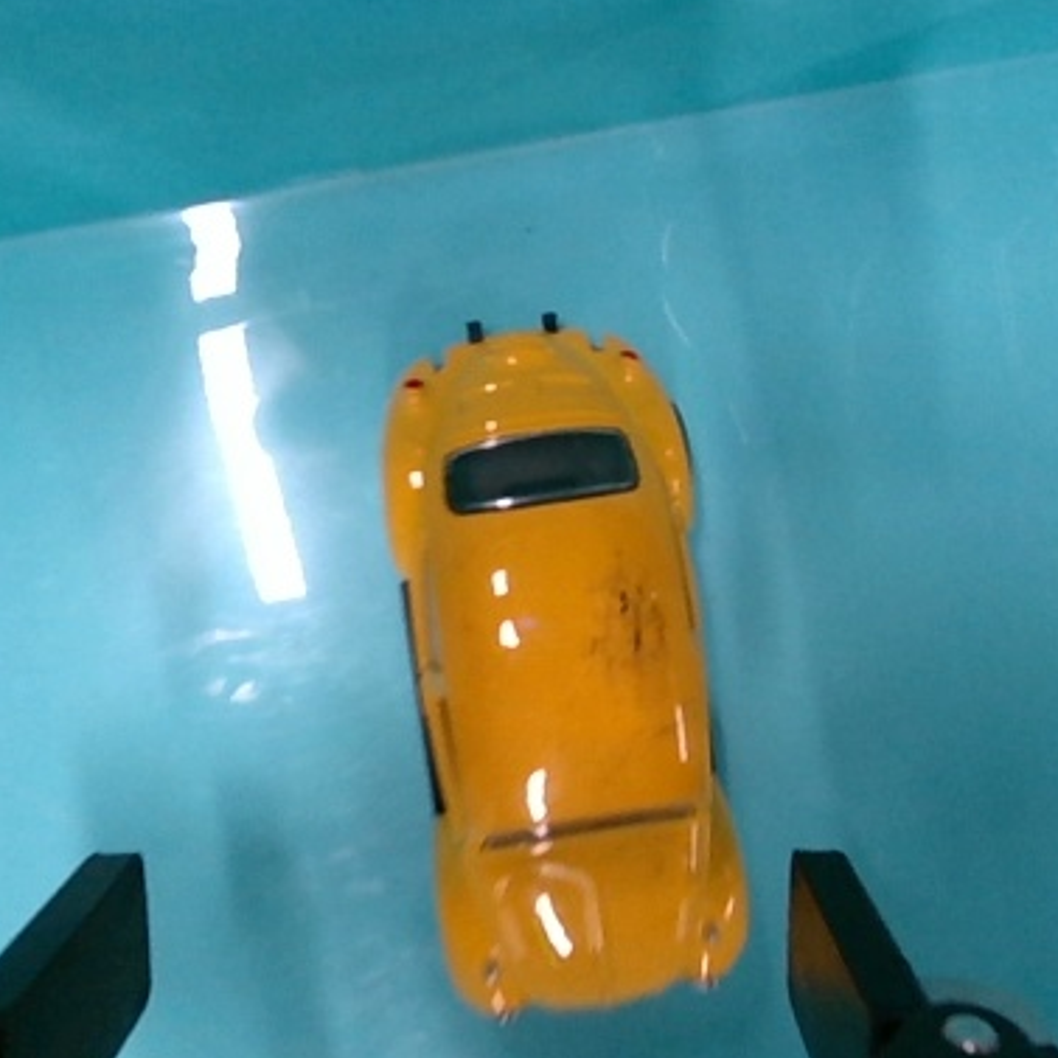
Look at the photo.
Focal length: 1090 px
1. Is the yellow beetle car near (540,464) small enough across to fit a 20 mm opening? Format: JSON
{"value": false}
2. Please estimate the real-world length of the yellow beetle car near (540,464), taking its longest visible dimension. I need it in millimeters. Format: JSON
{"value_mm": 96}
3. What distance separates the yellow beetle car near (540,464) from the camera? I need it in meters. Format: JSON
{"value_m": 0.148}
